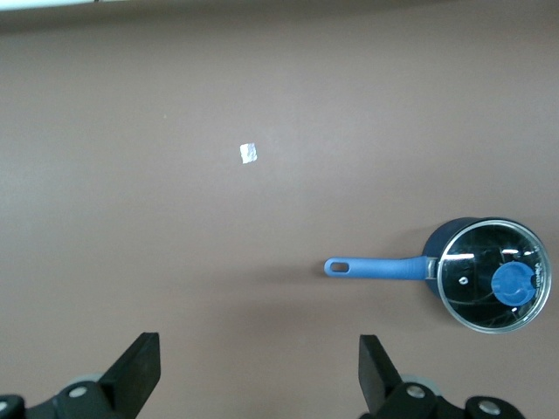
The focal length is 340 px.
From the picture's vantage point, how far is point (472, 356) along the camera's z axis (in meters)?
0.60

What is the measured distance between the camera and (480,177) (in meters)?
0.58

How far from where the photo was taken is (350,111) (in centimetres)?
58.3

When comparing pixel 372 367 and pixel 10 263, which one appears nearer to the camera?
pixel 372 367

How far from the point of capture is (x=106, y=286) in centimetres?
61.3

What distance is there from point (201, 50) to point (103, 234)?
0.37 meters

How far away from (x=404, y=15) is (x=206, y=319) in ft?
2.08

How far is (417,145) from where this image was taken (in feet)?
1.91

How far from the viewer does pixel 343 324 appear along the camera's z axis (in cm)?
60.4

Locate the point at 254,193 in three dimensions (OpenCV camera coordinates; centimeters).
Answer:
(-4.9, -3.5, 59.6)

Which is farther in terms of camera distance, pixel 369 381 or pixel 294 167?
pixel 294 167

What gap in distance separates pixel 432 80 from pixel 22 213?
0.77 metres

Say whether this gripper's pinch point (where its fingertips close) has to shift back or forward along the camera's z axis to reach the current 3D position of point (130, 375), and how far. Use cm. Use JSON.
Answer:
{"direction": "back", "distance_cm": 4.3}

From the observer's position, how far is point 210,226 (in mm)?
601

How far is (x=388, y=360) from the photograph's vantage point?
0.13 meters

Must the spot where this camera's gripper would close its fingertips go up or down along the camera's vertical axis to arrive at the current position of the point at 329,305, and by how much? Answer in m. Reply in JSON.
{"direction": "down", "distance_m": 0.101}

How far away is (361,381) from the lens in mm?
157

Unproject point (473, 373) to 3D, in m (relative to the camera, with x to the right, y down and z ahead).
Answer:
(0.344, 0.287, 0.602)

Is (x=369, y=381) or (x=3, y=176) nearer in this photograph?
(x=369, y=381)

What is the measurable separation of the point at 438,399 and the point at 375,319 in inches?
20.95

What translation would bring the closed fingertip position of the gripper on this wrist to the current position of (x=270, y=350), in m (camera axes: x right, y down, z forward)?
(-0.011, 0.186, 0.446)

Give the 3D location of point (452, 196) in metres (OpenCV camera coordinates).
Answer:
(0.297, -0.029, 0.586)

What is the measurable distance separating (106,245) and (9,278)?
0.638ft

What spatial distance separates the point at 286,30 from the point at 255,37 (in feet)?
0.18

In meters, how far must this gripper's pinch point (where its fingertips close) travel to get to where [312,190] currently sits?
0.45
